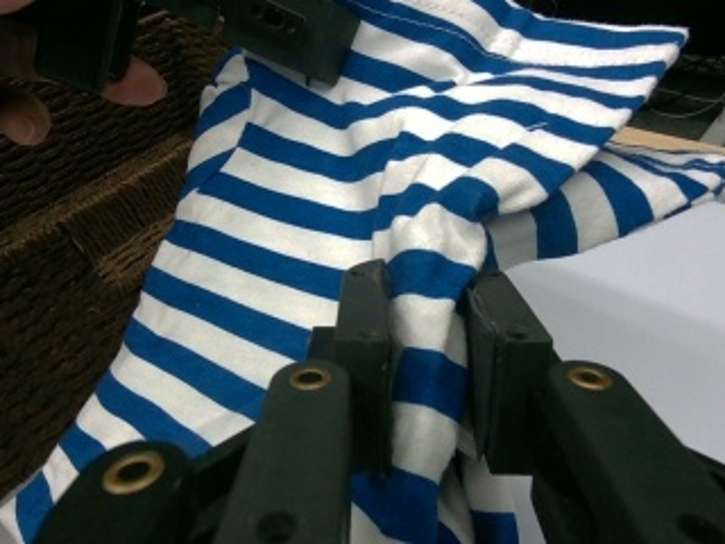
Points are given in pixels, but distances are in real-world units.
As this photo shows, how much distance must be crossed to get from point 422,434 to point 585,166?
7.5 centimetres

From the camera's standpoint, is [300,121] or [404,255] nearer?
[404,255]

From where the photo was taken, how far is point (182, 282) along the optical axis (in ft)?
0.475

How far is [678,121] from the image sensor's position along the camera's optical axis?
5.102ft

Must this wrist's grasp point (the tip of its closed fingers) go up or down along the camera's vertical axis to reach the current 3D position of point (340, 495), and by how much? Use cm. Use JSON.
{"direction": "down", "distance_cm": 1.7}

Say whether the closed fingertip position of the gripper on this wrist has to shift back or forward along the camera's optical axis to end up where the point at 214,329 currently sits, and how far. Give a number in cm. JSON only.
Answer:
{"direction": "forward", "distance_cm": 1.9}

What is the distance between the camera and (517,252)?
115mm

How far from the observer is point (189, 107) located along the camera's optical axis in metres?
0.536

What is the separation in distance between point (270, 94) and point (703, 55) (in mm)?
1957

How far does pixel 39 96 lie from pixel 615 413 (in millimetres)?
513

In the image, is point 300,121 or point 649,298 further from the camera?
point 649,298

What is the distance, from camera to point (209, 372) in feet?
0.410

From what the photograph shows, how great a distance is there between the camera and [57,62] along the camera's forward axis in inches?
5.44

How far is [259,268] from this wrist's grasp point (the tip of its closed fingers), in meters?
0.048

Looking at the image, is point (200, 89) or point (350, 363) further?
point (200, 89)

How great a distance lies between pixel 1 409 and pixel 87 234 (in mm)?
98

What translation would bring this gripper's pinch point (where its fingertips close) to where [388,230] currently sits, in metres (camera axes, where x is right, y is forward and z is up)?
(-0.006, 0.004, 0.016)

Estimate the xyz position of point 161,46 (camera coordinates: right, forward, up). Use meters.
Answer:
(-0.197, 0.489, 0.222)

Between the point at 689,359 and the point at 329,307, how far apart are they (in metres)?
0.242

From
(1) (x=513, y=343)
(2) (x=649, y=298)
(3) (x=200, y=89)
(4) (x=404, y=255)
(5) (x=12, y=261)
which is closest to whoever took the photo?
(1) (x=513, y=343)

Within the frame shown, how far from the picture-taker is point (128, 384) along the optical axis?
0.451ft

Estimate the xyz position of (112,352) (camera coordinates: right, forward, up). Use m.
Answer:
(-0.144, 0.287, -0.046)

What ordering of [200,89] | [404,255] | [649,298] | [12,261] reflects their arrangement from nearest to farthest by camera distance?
[404,255] < [12,261] < [649,298] < [200,89]

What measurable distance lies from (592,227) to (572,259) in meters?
0.239

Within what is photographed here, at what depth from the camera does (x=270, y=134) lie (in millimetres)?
161

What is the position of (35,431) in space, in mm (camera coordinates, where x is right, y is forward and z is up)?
(-176, 269, -86)

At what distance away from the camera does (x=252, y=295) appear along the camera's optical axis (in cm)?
13.2
